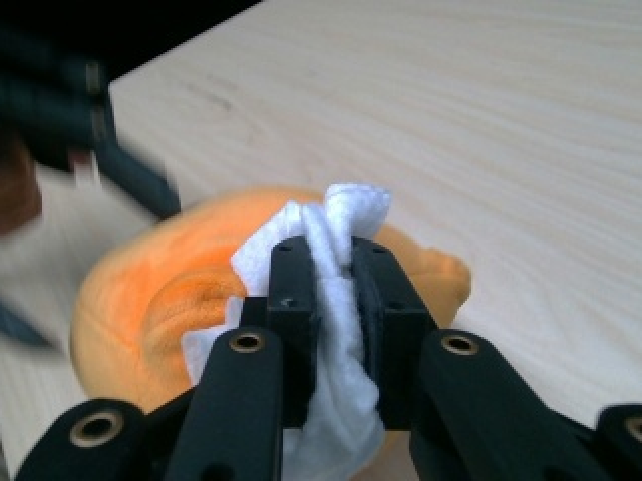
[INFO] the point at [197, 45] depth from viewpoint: 52.9 cm
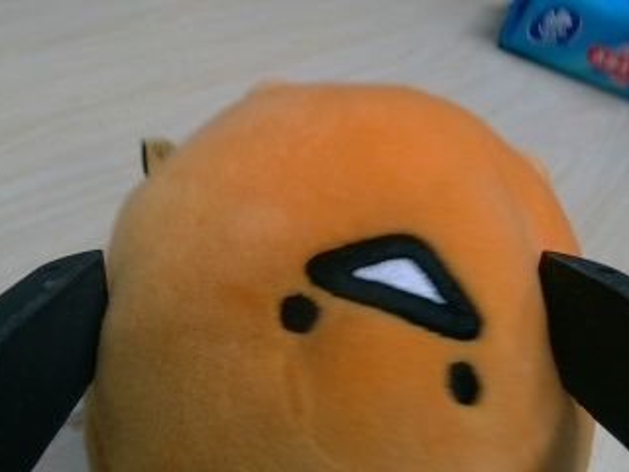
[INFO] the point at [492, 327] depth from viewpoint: 7.9 cm
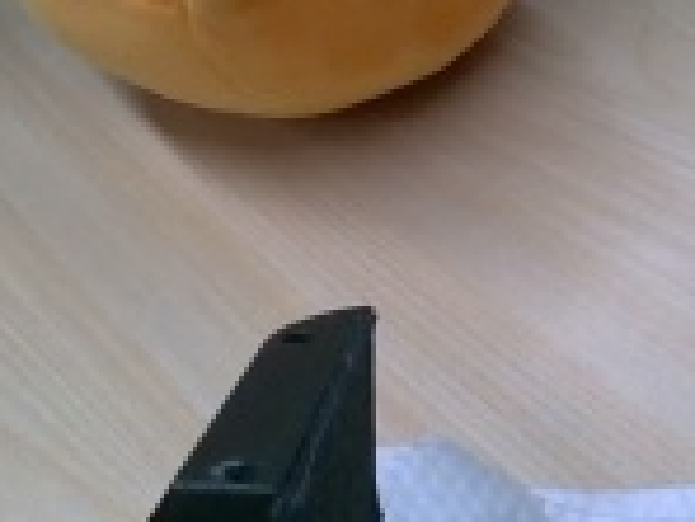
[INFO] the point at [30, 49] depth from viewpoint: 31.6 cm
